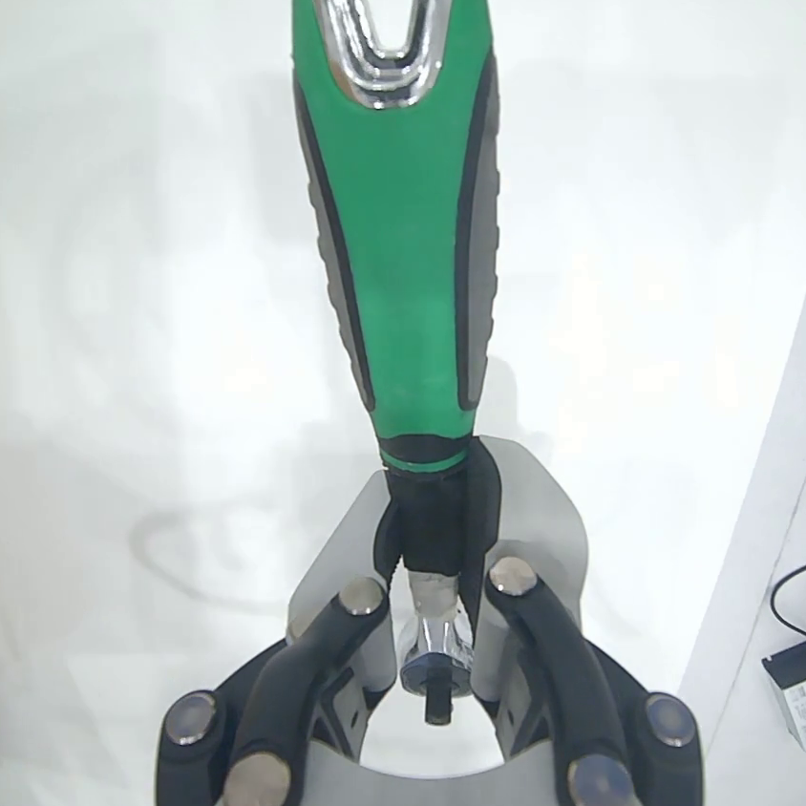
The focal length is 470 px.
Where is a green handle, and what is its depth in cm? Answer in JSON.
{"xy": [403, 188], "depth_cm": 6.1}
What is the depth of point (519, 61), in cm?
12.2
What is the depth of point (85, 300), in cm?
15.4
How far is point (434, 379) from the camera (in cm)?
8.4
